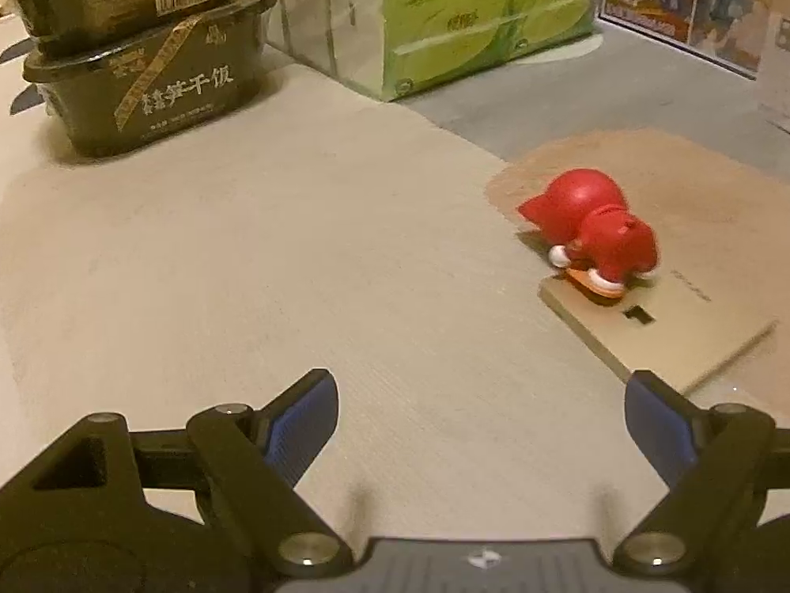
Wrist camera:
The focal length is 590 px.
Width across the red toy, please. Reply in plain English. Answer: Roughly 6.0 cm.
